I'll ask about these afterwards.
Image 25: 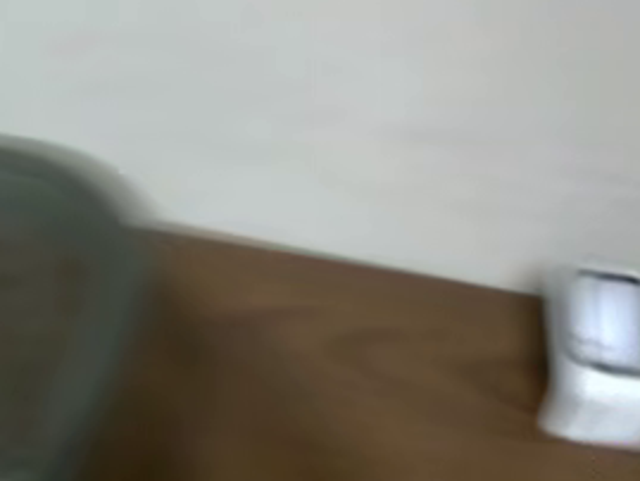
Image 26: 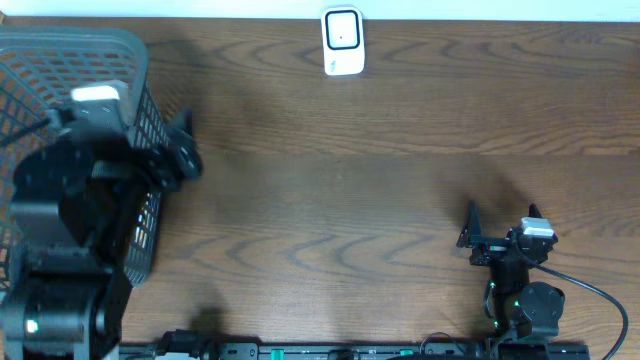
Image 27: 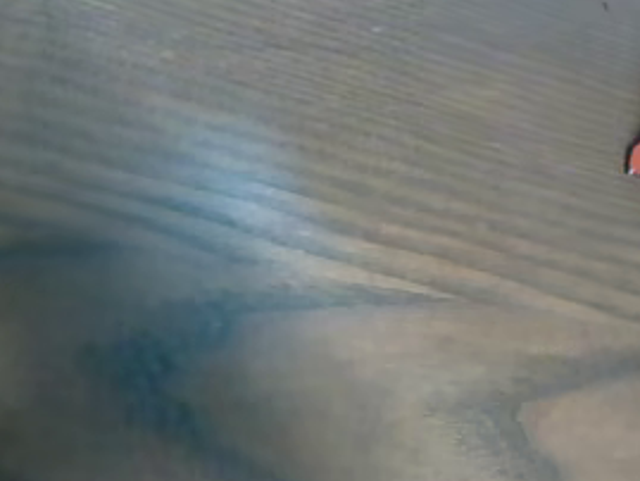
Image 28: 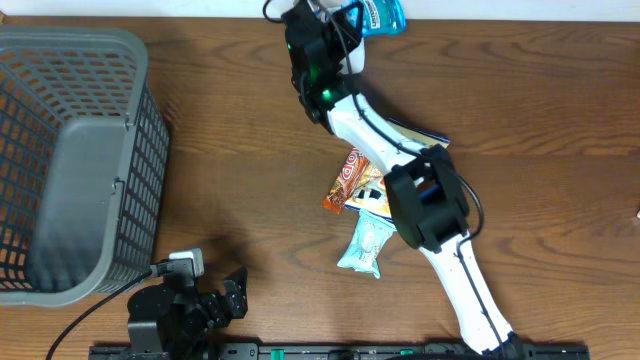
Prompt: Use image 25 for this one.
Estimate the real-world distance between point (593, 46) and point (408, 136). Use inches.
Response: Roughly 5.7 inches.

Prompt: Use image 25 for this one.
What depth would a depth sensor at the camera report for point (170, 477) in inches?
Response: Roughly 21.1 inches.

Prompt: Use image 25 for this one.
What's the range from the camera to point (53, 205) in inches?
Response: Roughly 13.2 inches.

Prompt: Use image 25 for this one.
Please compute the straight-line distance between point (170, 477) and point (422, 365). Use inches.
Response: Roughly 9.0 inches.

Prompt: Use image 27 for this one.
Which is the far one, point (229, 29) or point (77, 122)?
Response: Point (229, 29).

